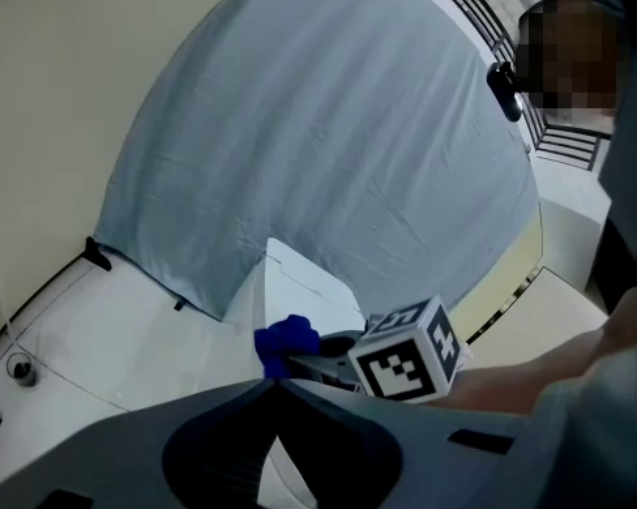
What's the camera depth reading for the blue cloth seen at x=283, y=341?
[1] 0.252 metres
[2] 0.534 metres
1

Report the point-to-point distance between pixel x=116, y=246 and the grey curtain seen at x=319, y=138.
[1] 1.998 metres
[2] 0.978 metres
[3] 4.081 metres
2

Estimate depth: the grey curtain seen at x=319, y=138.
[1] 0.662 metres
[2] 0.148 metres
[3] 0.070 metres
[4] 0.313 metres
1

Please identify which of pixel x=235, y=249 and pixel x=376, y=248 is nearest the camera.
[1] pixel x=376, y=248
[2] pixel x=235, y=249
2

